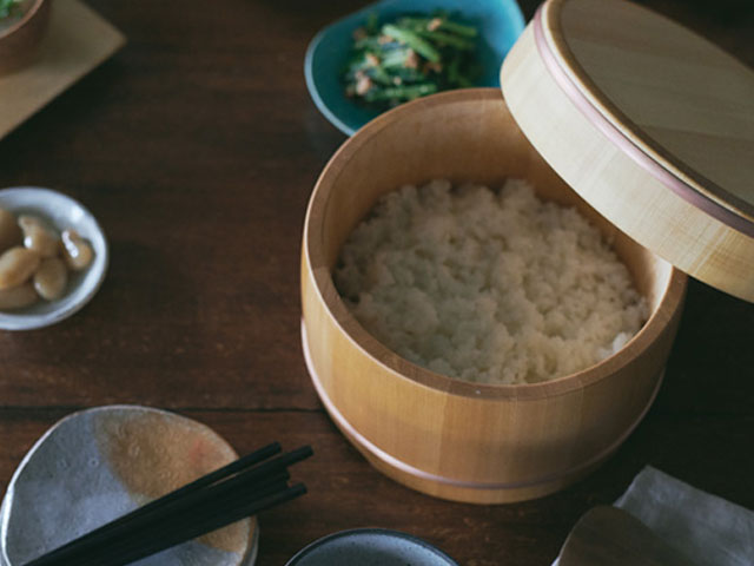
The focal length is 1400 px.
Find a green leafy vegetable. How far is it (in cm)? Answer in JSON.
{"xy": [410, 58], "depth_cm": 92.8}
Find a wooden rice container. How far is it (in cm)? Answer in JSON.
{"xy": [443, 407], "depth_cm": 69.8}
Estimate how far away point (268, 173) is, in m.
0.910
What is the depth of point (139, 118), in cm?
93.7
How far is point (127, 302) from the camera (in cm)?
85.0
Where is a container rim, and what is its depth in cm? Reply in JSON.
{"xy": [415, 370], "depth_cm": 69.9}
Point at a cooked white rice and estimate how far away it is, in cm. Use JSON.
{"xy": [488, 283], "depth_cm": 81.6}
